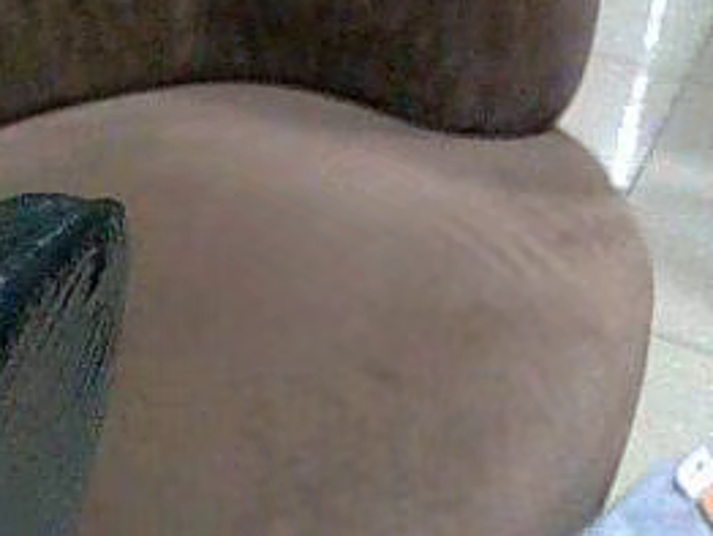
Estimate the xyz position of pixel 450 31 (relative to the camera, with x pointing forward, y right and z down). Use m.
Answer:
(0.826, 0.070, -0.179)

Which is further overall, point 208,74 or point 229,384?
point 208,74

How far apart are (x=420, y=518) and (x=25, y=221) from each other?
1.757 feet

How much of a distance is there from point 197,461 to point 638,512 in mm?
253

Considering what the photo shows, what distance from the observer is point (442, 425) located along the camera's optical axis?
2.094ft

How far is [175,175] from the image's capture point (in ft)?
2.650

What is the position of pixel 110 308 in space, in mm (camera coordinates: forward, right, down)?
(101, -22, 3)

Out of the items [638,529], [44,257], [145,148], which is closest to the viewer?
[44,257]

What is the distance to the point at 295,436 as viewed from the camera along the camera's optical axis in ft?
2.030

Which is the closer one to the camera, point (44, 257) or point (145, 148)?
point (44, 257)

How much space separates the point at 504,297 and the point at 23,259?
25.19 inches

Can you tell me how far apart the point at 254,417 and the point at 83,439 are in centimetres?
53.6

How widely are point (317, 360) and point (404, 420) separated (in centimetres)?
6.2

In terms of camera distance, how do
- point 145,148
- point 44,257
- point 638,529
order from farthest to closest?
point 145,148 → point 638,529 → point 44,257

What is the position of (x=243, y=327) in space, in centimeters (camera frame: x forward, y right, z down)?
(67.3, -6.7, 3.4)

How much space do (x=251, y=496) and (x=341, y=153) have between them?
1.041 ft

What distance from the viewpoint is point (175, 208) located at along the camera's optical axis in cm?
77.0

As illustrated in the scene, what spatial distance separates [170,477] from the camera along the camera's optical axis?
596 millimetres

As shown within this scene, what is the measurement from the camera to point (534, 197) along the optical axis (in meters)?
0.810

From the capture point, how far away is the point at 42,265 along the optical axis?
83 millimetres

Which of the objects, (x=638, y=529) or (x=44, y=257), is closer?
(x=44, y=257)

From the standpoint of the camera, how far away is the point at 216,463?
60.4 centimetres

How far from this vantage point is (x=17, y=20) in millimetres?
842
